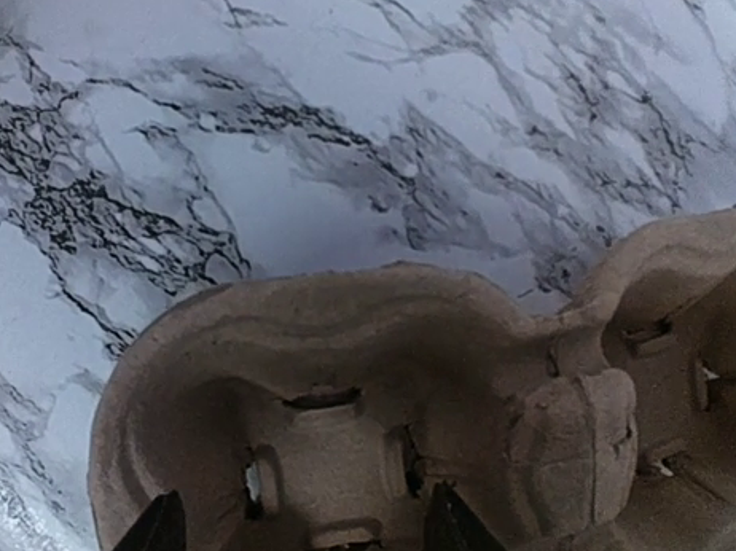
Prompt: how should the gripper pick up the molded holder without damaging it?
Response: grip it gently by a rim or divider, since squeezing too hard could crush or tear it.

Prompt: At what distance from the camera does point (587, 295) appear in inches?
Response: approximately 5.0 inches

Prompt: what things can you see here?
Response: brown pulp cup carrier, marble-patterned surface, dark gripper tips

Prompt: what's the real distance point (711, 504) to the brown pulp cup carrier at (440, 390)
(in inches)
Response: approximately 3.7 inches

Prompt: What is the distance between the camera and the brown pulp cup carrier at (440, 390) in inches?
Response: approximately 5.7 inches

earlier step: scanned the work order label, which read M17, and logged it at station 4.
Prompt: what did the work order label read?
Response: the work order label read M17.

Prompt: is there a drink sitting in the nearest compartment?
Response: no, that compartment is empty.

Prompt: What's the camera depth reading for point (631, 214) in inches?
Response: approximately 7.2 inches

